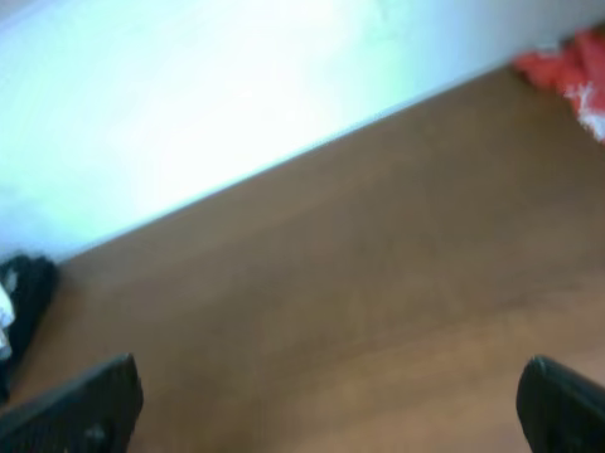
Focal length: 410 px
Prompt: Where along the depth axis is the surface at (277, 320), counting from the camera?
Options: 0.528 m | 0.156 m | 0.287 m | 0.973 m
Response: 0.528 m

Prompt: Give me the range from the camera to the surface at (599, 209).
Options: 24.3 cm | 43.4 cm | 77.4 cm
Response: 43.4 cm

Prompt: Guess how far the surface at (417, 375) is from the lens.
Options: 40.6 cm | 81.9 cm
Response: 40.6 cm

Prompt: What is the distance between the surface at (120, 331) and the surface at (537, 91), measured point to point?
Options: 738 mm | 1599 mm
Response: 738 mm

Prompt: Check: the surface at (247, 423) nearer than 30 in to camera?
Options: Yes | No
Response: Yes

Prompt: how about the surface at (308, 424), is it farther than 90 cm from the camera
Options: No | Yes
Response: No

